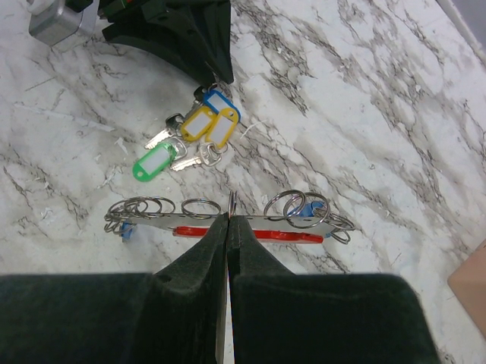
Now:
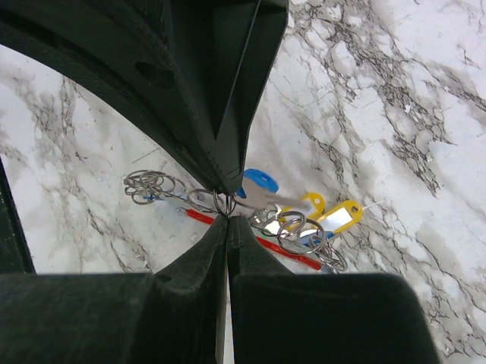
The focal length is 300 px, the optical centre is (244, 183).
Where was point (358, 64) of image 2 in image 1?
[238, 15]
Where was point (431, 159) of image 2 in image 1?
[300, 88]
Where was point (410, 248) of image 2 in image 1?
[290, 155]
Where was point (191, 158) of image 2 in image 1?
moved
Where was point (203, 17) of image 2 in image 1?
moved
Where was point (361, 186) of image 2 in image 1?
[248, 109]
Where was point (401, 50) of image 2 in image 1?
[271, 7]
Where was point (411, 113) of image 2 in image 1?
[283, 54]
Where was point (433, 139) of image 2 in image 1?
[300, 73]
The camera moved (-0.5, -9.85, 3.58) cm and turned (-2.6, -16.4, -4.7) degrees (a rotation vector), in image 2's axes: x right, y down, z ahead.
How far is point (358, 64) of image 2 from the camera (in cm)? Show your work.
Match in image 1: (238, 15)
Lens distortion: small
With the camera's turn undone = (238, 15) rotated by (2.6, 16.4, 4.7) degrees = (343, -8)
Shift in y = -8 - 64 = -72 px
Pixels from centre = -8 - 183 = -191 px
Depth = (focal length * move down - pixels from centre * move ahead) / shift = (300 * (-9.85) - (-191) * 3.58) / (-72) = (-2955 - (-683.78)) / (-72) = -2271.22 / (-72) = 31.5 cm
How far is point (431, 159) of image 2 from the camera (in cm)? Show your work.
Match in image 1: (300, 88)
Lens distortion: small
With the camera's turn undone = (300, 88) rotated by (2.6, 16.4, 4.7) degrees = (408, 71)
Shift in y = 71 - 159 = -88 px
Pixels from centre = 71 - 183 = -112 px
Depth = (focal length * move down - pixels from centre * move ahead) / shift = (300 * (-9.85) - (-112) * 3.58) / (-88) = (-2955 - (-400.96)) / (-88) = -2554.04 / (-88) = 29.0 cm
